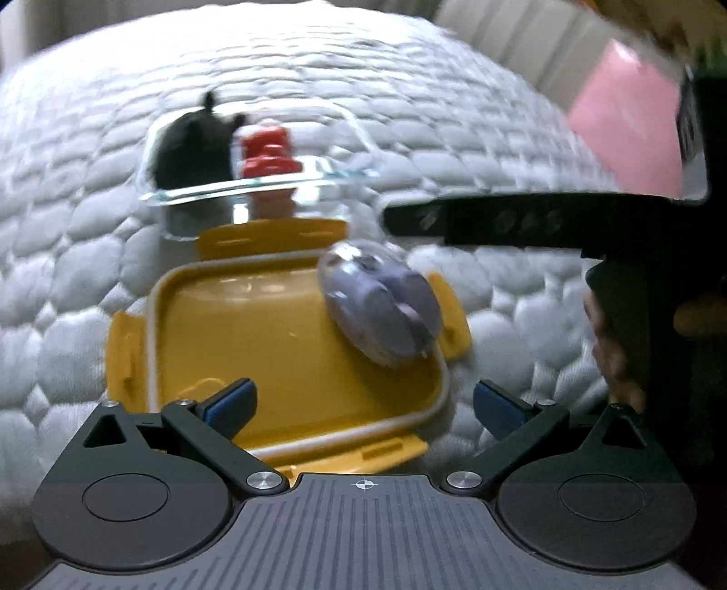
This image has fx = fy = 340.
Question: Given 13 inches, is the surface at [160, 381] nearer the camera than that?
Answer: Yes.

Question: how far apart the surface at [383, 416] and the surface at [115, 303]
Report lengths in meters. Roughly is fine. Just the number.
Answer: 0.19

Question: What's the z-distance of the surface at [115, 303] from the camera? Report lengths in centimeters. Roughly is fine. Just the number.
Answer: 19

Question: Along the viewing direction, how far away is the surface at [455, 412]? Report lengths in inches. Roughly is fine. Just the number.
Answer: 8

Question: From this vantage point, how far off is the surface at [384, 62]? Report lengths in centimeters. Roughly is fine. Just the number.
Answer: 52

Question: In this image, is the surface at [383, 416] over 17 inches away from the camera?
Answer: No.

